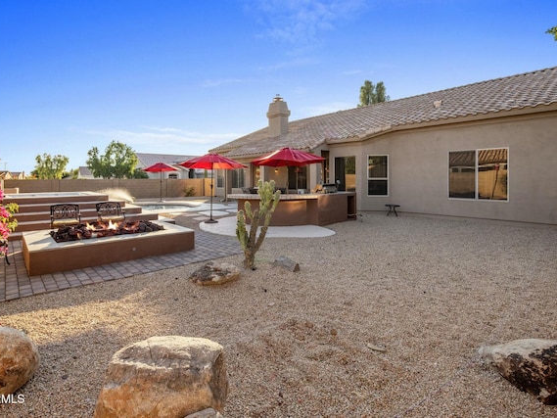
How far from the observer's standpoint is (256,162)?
490 inches

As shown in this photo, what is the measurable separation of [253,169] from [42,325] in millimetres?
17275

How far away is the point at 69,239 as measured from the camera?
6.63 m

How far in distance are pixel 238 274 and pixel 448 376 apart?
3.39 metres

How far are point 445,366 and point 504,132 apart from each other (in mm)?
11607

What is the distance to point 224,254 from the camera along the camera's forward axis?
7616mm

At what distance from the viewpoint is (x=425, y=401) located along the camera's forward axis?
8.66 feet

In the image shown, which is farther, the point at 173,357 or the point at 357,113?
the point at 357,113

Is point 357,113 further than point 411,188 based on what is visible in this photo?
Yes

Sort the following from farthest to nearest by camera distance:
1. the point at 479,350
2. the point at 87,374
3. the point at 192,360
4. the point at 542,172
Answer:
the point at 542,172
the point at 479,350
the point at 87,374
the point at 192,360

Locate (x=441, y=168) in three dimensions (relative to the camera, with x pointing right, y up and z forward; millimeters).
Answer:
(6747, 1661, 13267)

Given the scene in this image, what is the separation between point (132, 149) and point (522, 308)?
37.1m

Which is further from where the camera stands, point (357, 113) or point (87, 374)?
point (357, 113)

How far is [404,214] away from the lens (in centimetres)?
1459

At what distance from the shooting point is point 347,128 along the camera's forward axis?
1677cm

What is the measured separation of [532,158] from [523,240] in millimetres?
3636

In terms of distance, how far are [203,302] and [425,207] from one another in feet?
39.3

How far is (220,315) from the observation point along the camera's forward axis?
4.25 m

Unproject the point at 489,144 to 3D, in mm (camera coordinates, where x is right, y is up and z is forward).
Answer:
(7903, 2421, 12075)

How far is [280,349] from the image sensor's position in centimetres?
339

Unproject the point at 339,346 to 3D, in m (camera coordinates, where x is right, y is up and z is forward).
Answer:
(0.67, -1.53, 3.52)

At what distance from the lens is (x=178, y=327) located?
3.87m

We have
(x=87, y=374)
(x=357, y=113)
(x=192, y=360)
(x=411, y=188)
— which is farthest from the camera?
(x=357, y=113)
